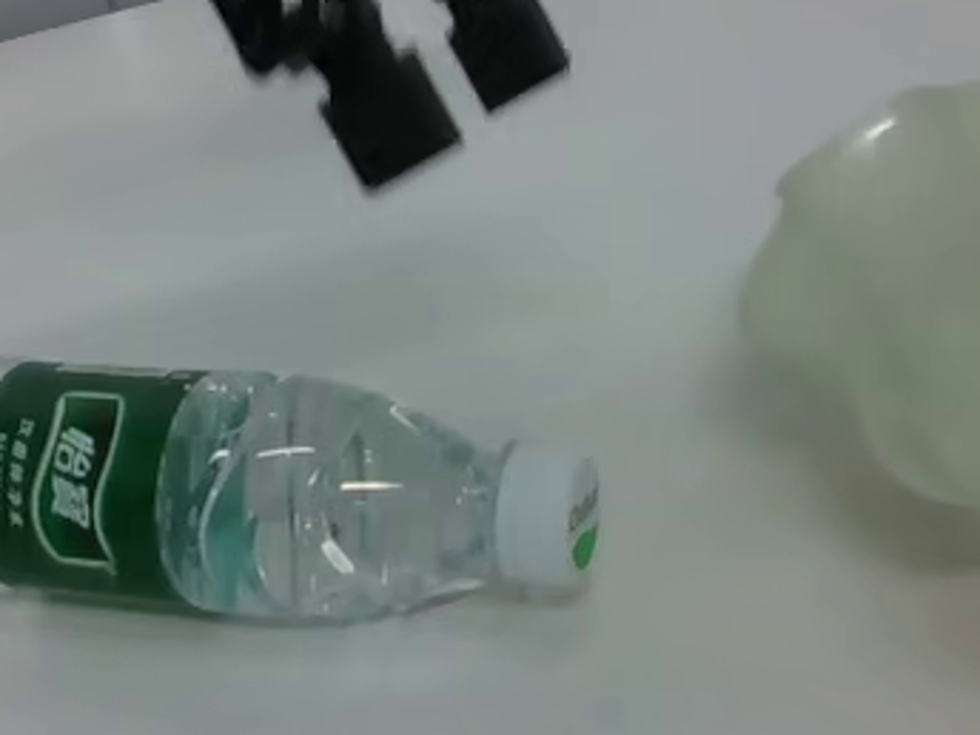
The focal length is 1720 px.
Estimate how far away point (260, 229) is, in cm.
61.0
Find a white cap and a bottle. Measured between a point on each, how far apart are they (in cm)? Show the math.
White cap: pixel (551, 485), depth: about 39.1 cm
Bottle: pixel (209, 491), depth: about 40.4 cm
Difference in the image plane: about 7.9 cm
Depth difference = 40.4 - 39.1 = 1.3 cm
Distance = sqrt(difference in the image plane^2 + depth difference^2) = sqrt(7.9^2 + 1.3^2) = 8.0 cm
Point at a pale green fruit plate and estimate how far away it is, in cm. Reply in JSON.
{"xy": [930, 263], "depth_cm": 47.5}
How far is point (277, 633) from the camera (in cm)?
42.8
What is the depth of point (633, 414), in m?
0.482
